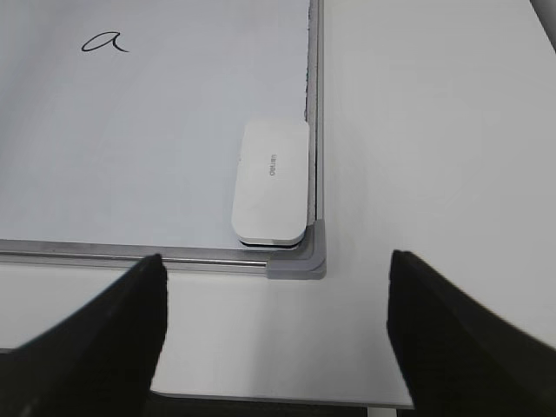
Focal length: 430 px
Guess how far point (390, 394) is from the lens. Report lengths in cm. 29.3 centimeters
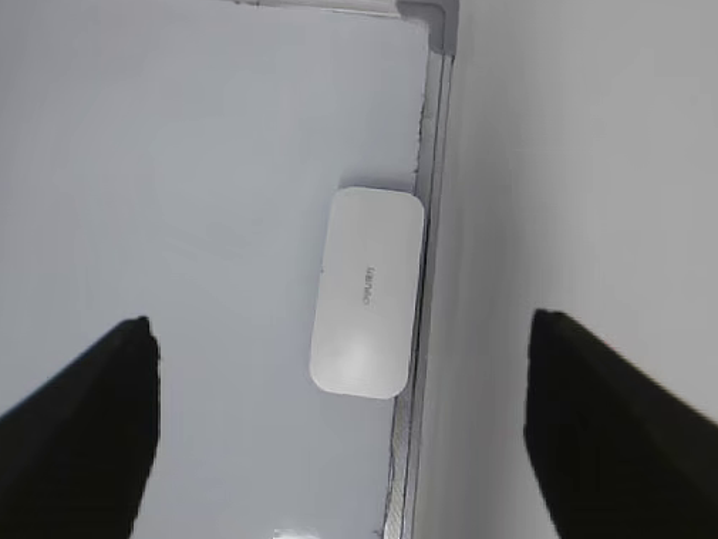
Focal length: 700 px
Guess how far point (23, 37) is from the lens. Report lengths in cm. 50.1 centimeters
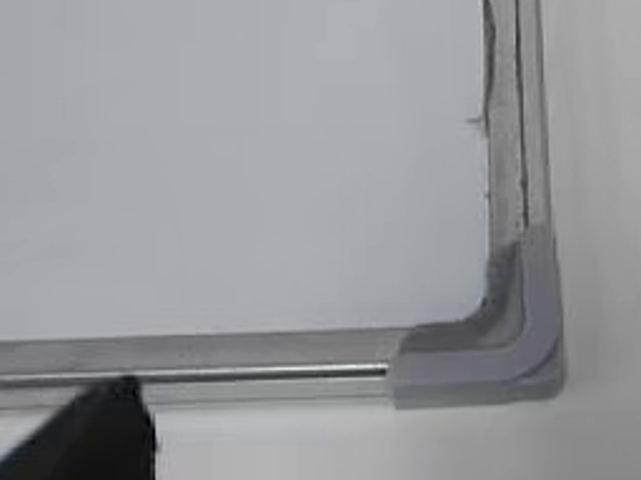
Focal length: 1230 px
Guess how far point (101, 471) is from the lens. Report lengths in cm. 10.8 centimeters
